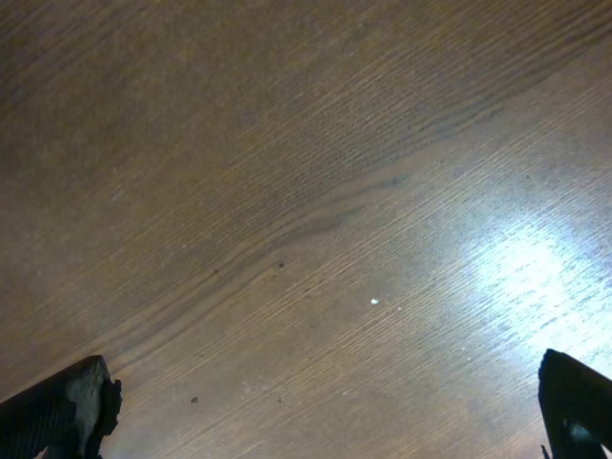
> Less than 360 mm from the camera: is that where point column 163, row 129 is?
yes
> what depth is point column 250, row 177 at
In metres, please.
~0.262 m
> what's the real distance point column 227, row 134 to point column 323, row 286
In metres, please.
~0.117 m
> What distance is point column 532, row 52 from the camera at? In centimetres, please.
~25.5 cm
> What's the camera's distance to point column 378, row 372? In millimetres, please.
~298 mm
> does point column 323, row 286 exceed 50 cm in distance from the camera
no
